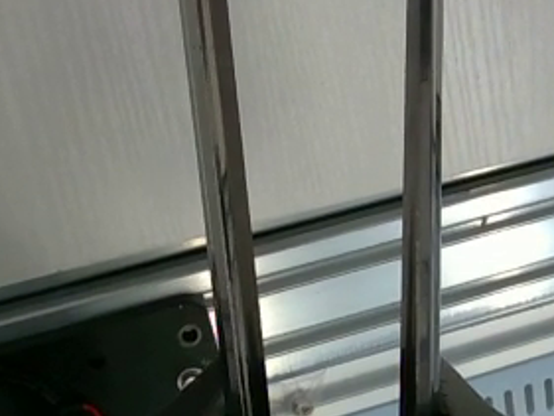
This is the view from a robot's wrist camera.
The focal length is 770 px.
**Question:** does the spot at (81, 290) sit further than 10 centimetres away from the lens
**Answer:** Yes

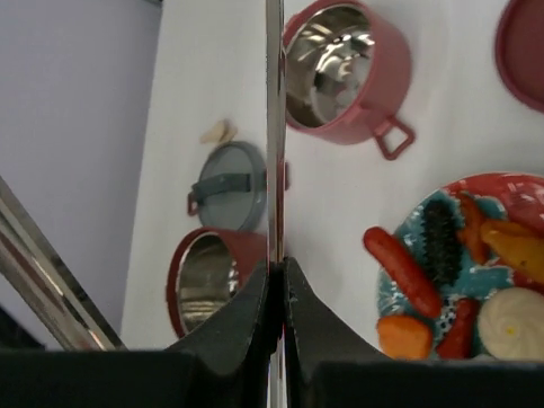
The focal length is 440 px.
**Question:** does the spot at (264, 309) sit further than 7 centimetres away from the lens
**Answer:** Yes

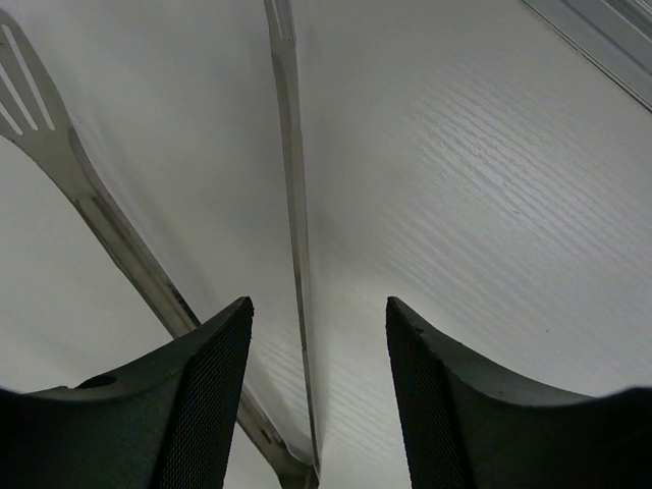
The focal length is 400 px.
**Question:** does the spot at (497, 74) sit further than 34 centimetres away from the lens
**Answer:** No

